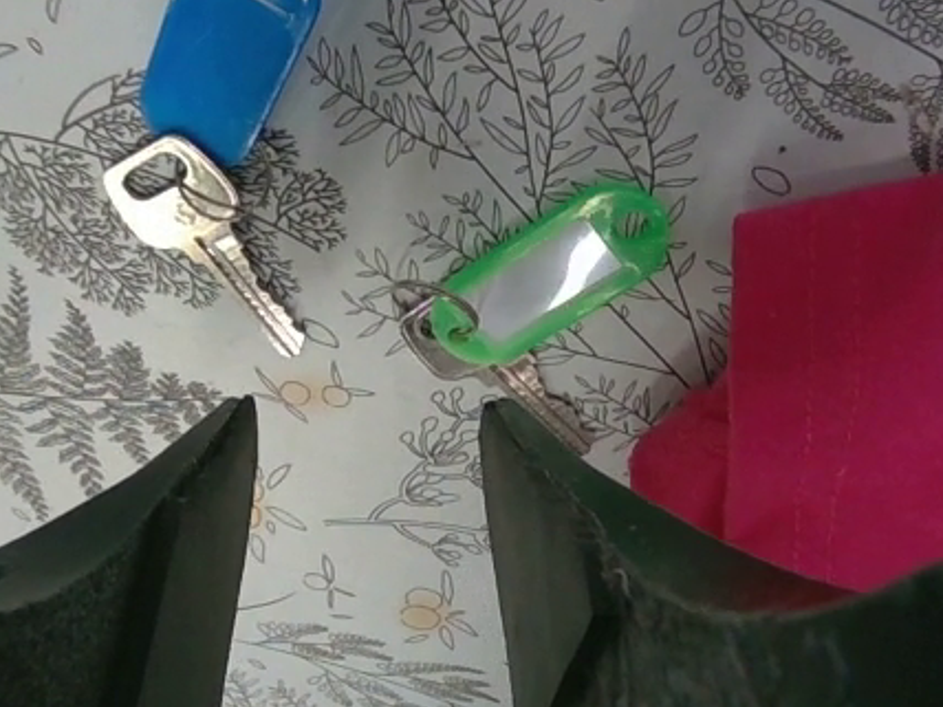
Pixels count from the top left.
To blur out the blue key seen at (245, 1) for privacy, which half of the image should I blur, left or right? left
Ignoring the half of the frame that the blue key seen at (245, 1) is missing from, which half remains to look at, left or right? left
